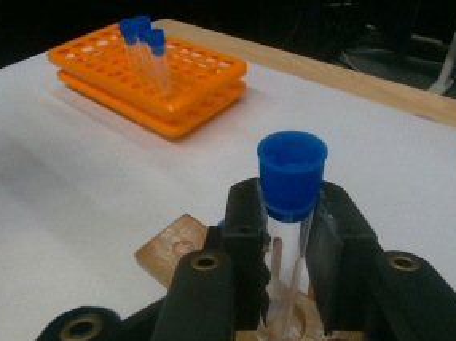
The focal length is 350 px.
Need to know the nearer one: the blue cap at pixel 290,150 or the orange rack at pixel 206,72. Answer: The blue cap
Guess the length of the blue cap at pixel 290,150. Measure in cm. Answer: Approx. 2.0 cm
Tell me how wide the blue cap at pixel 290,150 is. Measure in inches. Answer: Approx. 0.5 in
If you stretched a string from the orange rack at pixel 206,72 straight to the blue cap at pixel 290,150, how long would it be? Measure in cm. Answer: Approx. 34.0 cm
